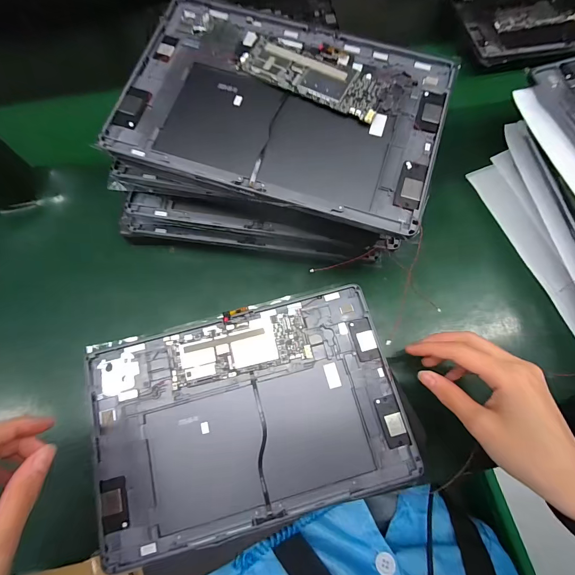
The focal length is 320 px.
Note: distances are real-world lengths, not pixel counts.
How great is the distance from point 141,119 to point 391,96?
8.08 inches

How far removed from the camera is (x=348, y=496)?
0.819 ft

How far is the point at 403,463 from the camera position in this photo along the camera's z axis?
0.258m

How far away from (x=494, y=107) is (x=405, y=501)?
47.4 centimetres

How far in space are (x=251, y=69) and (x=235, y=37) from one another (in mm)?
39

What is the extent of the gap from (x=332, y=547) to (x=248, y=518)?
0.149 m

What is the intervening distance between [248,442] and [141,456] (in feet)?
0.292

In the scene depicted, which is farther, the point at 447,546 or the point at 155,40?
the point at 447,546

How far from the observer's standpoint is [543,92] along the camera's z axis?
0.311 metres

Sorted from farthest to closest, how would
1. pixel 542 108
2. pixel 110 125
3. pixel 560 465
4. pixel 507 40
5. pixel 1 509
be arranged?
pixel 507 40 → pixel 542 108 → pixel 110 125 → pixel 560 465 → pixel 1 509

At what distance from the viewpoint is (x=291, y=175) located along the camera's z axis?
25.0 cm

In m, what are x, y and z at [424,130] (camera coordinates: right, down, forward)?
(0.109, -0.126, 0.255)

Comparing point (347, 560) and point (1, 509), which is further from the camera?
point (347, 560)

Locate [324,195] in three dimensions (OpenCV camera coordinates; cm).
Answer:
(2.8, -7.1, 24.5)

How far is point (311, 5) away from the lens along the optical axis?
0.447 metres

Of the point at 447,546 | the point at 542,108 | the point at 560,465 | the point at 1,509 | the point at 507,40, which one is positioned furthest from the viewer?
the point at 507,40

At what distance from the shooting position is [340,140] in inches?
10.09

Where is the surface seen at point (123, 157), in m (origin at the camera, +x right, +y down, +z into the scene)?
(-0.127, -0.101, 0.247)

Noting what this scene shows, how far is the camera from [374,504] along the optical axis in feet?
1.273

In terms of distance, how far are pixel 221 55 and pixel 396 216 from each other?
0.204m

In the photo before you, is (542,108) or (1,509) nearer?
(1,509)

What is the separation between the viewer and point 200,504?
253 mm

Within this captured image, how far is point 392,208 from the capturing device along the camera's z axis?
237 millimetres
